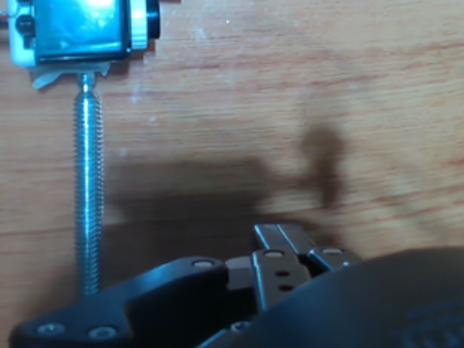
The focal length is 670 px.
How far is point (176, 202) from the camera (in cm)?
41.3
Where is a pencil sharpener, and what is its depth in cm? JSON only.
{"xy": [82, 17], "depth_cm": 32.7}
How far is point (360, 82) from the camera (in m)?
0.41
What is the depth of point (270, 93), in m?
0.41
